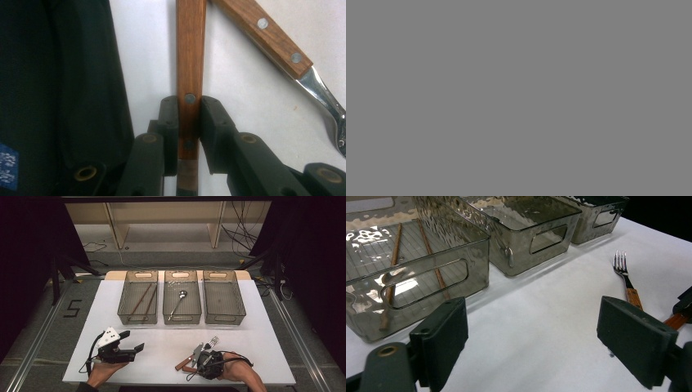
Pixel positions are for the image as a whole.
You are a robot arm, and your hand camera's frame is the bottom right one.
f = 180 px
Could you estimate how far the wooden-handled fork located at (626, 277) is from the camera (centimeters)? 29.6 cm
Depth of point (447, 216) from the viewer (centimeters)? 25.9 cm
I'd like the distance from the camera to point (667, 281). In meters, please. 0.312 m
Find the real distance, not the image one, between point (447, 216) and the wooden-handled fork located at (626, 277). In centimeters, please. 30.2 cm
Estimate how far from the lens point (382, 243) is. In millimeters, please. 295 mm
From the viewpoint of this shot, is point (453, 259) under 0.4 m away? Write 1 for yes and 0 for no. 1
